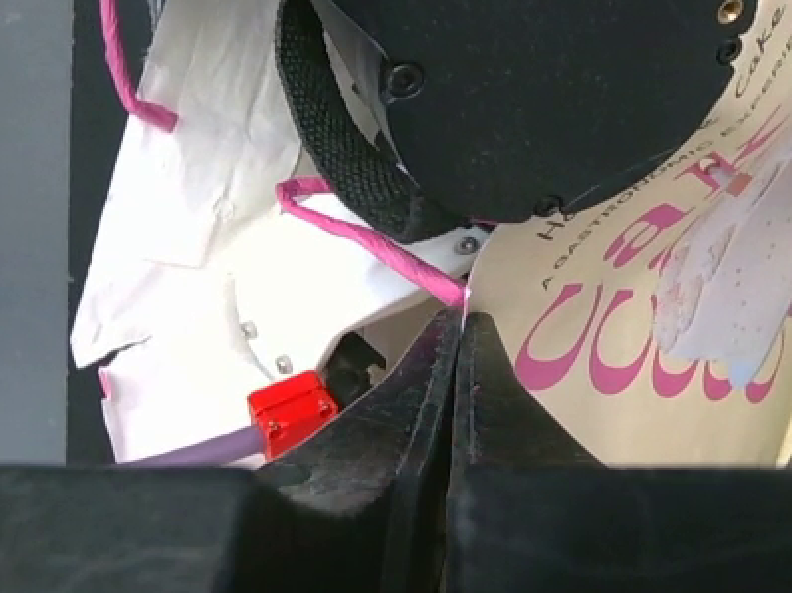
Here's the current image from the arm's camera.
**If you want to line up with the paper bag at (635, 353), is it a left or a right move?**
Right

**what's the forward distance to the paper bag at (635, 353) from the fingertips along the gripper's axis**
1.8 centimeters

